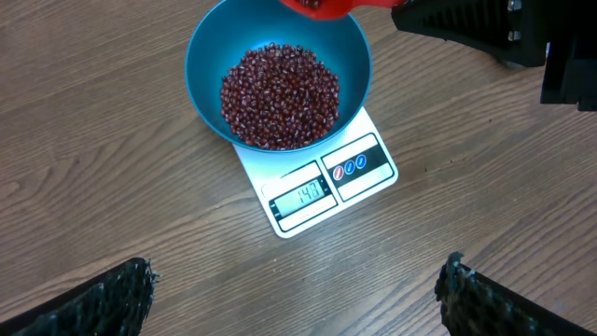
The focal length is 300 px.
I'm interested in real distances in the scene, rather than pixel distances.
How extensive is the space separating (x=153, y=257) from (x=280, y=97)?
222 mm

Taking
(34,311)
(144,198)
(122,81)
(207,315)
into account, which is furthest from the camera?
(122,81)

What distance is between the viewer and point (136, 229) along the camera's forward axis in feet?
1.11

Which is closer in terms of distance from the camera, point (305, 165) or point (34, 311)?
point (34, 311)

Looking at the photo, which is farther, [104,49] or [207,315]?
[104,49]

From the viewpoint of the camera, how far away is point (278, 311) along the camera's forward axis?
32.1cm

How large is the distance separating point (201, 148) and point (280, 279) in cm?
17.5

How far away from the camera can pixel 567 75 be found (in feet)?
0.43

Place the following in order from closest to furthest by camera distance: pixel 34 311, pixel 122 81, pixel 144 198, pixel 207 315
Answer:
pixel 34 311
pixel 207 315
pixel 144 198
pixel 122 81

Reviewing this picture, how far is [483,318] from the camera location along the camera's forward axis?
7.7cm

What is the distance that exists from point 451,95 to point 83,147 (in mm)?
453

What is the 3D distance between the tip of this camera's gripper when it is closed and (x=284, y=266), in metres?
0.25

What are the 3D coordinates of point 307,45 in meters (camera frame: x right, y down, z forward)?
(0.008, -0.139, 0.340)

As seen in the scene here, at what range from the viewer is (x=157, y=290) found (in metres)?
0.32

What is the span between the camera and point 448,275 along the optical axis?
0.10 m

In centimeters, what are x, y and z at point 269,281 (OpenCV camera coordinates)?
(-3.3, 12.2, 32.8)

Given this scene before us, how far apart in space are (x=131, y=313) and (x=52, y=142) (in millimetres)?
374

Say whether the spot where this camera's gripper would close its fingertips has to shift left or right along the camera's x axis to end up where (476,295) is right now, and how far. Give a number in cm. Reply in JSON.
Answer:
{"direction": "right", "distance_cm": 4.7}

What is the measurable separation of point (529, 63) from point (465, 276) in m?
0.13

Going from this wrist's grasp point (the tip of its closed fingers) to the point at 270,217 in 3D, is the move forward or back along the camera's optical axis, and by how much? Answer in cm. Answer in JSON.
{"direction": "forward", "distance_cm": 23.1}

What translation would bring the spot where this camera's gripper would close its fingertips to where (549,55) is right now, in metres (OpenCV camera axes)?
(0.118, -0.087, 0.045)

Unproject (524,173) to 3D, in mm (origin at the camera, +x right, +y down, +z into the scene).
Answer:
(269, 5, 360)

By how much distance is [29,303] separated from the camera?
1.045 feet

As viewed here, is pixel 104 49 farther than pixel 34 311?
Yes

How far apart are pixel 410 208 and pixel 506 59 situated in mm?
215

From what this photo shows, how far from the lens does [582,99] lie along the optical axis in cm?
13.3

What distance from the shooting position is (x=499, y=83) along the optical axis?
38.5 cm
